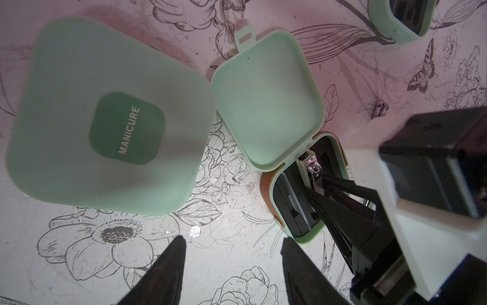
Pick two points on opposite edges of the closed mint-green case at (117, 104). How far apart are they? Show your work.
Physical span ≈ 10.4 cm
Edges: (92, 207), (134, 39)
Apparent span = √((134 - 92)² + (207 - 39)²) = 173 px
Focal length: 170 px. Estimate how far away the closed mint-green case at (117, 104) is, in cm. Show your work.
Depth = focal length × physical span / apparent span = 170 × 10.4 / 173 = 10.2 cm
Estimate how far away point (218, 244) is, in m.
0.18
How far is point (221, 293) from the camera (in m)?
0.20
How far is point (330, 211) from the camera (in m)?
0.15
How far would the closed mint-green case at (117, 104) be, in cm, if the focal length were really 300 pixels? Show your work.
Depth = focal length × physical span / apparent span = 300 × 10.4 / 173 = 18.0 cm
